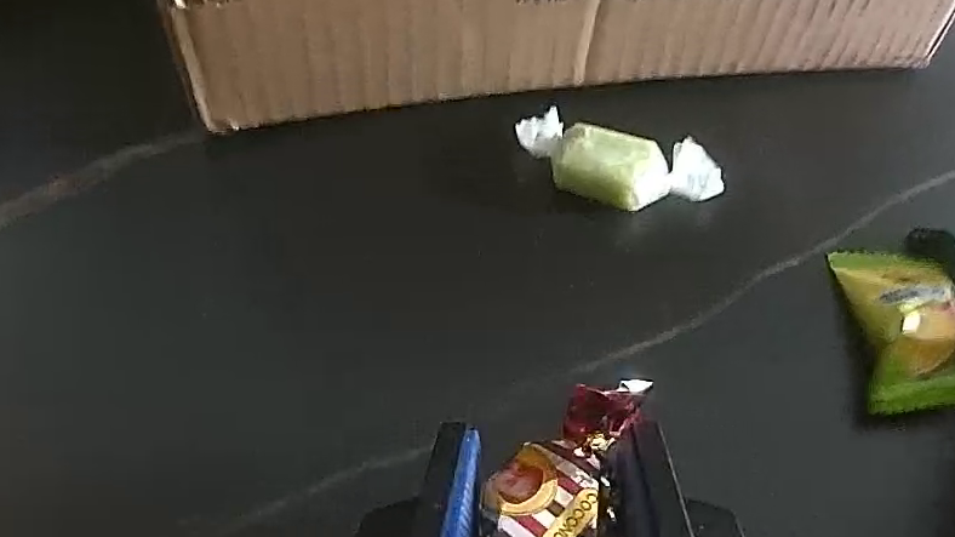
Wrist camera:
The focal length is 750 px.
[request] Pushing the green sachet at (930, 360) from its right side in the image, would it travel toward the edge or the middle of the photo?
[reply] the middle
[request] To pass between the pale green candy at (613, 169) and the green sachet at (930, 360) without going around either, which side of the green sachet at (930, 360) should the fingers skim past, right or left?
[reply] left
